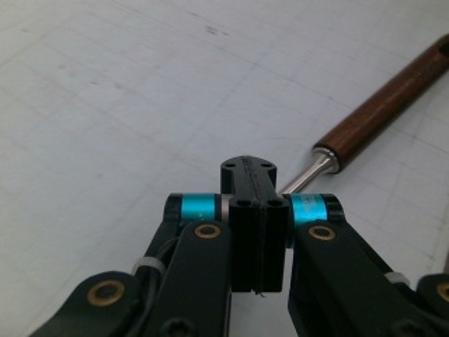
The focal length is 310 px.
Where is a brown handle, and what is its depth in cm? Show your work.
Location: (390, 103)
Endpoints: (363, 102), (385, 127)
Size in pixels = sqrt((385 - 363)^2 + (127 - 102)^2) = 33 px
Actual size ≈ 1.6 cm
Distance from the camera = focal length * actual size / size in pixels = 310 * 1.6 / 33 = 15.0 cm
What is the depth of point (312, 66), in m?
0.186
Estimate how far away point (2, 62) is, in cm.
18.2
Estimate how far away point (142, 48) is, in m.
0.191
